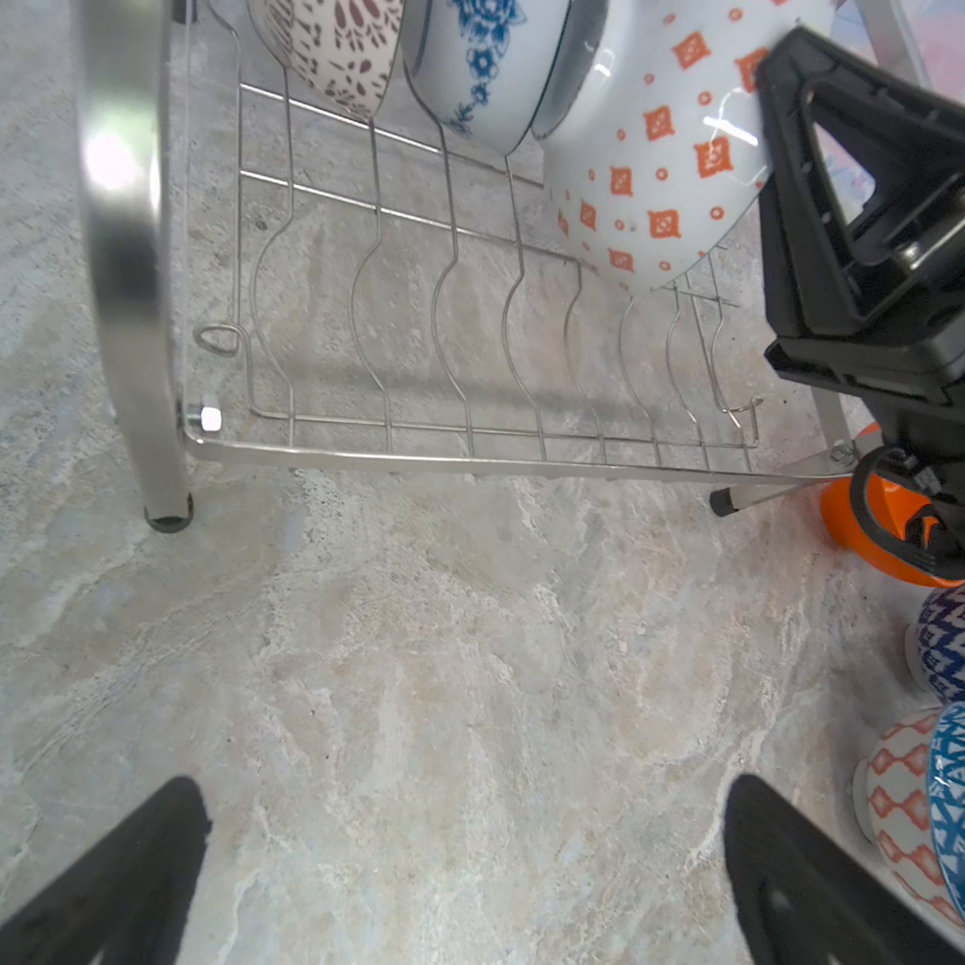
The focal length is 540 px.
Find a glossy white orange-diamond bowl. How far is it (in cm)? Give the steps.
Pixel: (641, 167)
Endpoints: (585, 75), (764, 162)
Size in pixels = √((764 − 585)² + (162 − 75)²) = 199 px
Physical size ≈ 6.3 cm
Depth = focal length × physical size / size in pixels = 540 × 6.3 / 199 = 17.1 cm
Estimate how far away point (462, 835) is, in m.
0.219
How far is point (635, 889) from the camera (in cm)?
24.9
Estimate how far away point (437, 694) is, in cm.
22.8
